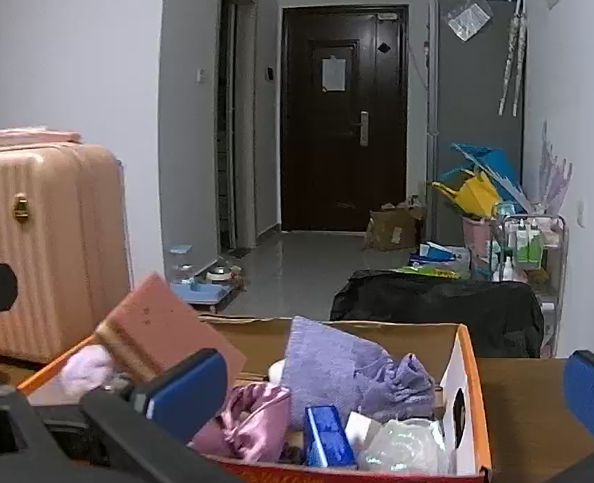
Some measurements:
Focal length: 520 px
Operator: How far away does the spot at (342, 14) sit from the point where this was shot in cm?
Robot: 443.5
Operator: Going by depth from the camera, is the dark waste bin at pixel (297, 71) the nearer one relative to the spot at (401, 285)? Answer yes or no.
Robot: No dark waste bin visible.
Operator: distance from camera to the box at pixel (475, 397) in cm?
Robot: 31.5
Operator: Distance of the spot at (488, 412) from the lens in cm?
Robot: 41.8
